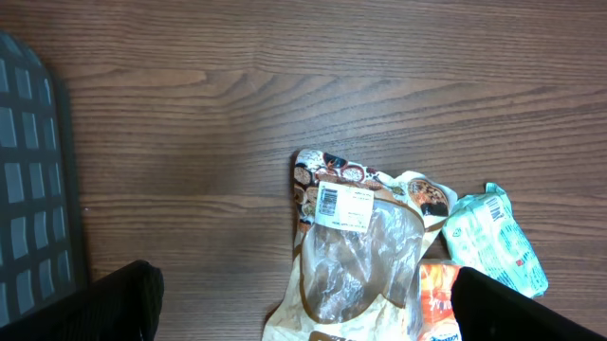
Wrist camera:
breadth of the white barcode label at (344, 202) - 48 mm
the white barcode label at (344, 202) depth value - 270 mm
